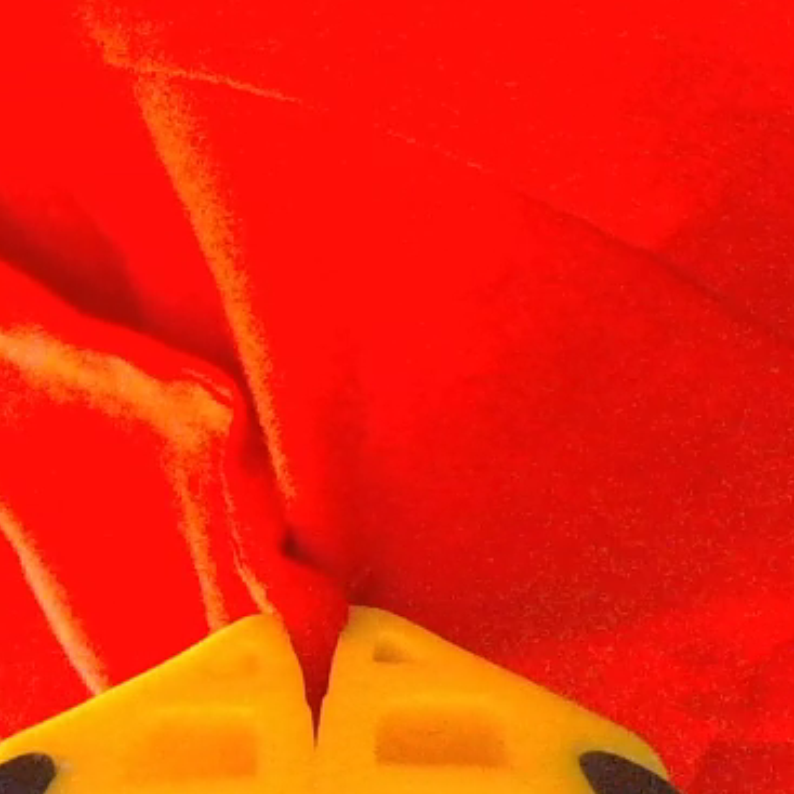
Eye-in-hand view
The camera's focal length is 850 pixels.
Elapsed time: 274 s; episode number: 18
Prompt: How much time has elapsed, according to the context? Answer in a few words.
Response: 274 seconds

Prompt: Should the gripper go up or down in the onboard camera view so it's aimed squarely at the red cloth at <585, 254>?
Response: up

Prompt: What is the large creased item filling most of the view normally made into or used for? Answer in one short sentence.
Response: Fabric like this is normally used for clothing, covers or other soft goods.

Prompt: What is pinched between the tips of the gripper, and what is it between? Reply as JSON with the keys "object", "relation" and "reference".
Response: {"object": "red cloth", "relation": "between", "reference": "yellow gripper fingers"}

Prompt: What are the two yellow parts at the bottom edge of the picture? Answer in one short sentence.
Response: They are the fingers of a gripper.

